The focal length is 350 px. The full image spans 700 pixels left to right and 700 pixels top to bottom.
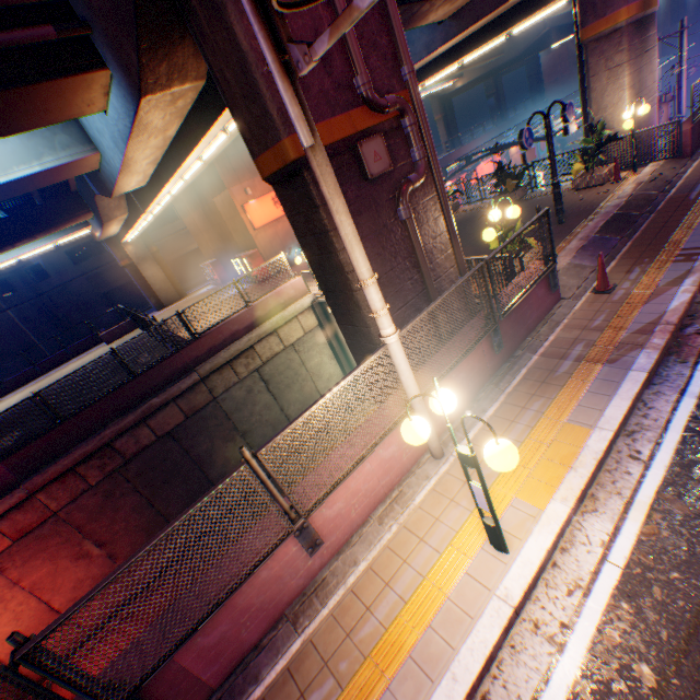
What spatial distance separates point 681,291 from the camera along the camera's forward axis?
6645 mm

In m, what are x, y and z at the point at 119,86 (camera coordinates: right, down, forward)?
(-4.73, -5.40, 7.19)

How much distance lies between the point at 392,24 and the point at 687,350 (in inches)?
283

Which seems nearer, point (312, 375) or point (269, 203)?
point (312, 375)

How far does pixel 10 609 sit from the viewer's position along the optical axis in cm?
1119

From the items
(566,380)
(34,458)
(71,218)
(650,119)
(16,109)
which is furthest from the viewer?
(71,218)

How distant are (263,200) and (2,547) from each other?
1999 cm

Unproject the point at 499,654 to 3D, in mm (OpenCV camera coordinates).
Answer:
(1500, 3060, 3516)

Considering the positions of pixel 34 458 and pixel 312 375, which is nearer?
pixel 34 458

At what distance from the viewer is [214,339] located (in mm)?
14000

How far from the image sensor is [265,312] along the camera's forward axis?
15109mm

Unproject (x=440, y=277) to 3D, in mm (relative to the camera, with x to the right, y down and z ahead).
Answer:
(1979, -1595, 7676)

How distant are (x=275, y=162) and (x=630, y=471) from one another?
6.84 metres

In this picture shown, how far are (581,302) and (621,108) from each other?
34.6 ft

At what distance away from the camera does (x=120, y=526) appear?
12.8 m

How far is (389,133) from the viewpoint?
6332mm

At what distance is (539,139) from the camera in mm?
25156

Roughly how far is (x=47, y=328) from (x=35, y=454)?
112ft

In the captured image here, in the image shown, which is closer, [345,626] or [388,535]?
[345,626]

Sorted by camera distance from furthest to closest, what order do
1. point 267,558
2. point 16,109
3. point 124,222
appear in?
point 124,222 > point 16,109 > point 267,558

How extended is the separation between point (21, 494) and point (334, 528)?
1176 centimetres

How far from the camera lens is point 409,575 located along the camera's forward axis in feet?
14.1

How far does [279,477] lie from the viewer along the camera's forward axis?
13.1 ft
